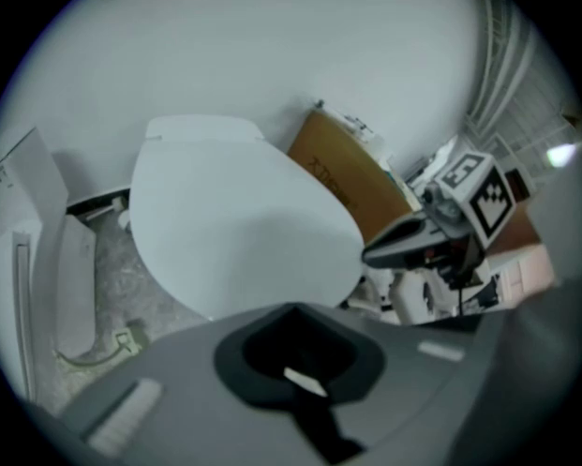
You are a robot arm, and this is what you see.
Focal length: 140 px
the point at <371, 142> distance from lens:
54 centimeters
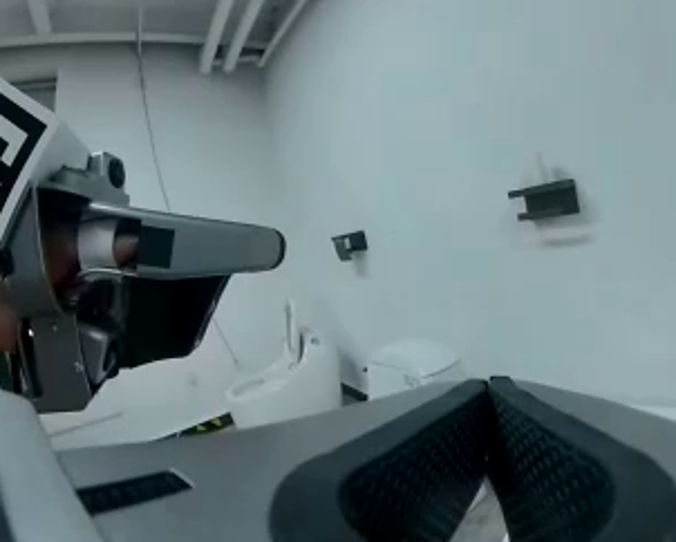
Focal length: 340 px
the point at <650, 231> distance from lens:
55 centimeters
